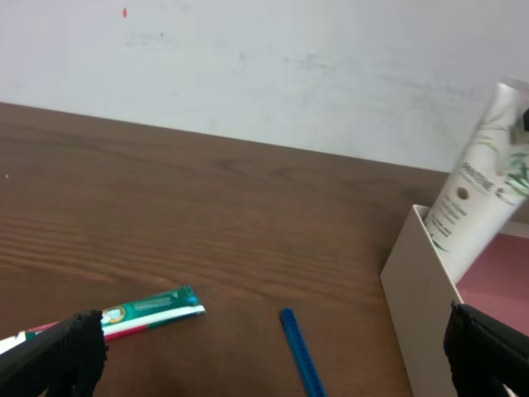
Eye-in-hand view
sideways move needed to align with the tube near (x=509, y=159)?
Right: 6.4 in.
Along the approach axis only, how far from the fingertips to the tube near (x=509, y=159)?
Around 6.2 in.
